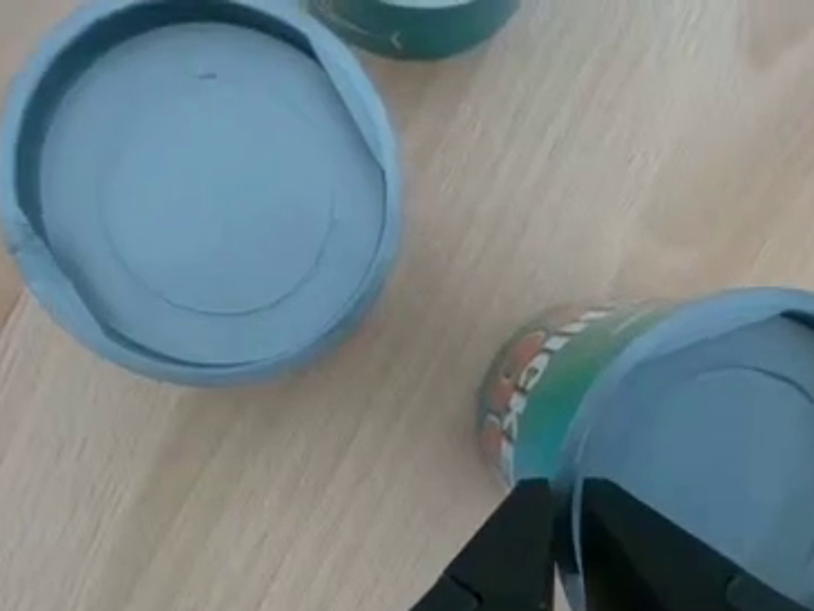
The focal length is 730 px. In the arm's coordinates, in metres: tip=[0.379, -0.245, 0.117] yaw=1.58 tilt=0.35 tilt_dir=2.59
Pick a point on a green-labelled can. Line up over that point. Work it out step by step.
Green-labelled can: pixel (741, 457)
Going straight down, the gripper lands at: (483, 463)
Error right in the image ≈ 0.032 m
Error up in the image ≈ 0.009 m
Image right, in the arm's axes = (cos(yaw), sin(yaw)) = (cos(1.58), sin(1.58)) = (-0.009, 1.000)
Image up, in the arm's axes = (-sin(yaw), cos(yaw)) = (-1.000, -0.009)
Move = error right × image right + error up × image up = 0.032 × (-0.009, 1.000) + 0.009 × (-1.000, -0.009) = (-0.009, 0.032) m
New position = tip + move = (0.379, -0.245) + (-0.009, 0.032) = (0.370, -0.213) m
Length of the move = √((-0.009)² + 0.032²) = 0.033 m
Lined up before the move (within 0.02 m)? 0.033 ≥ 0.02, so no
